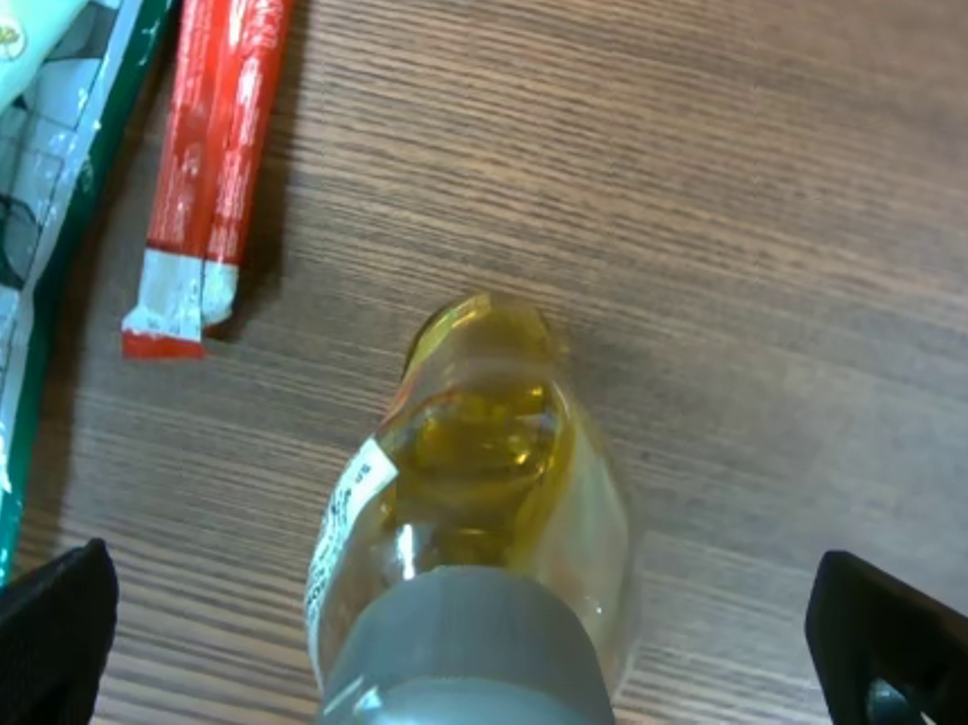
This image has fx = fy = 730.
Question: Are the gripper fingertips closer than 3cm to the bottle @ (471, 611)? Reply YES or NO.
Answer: YES

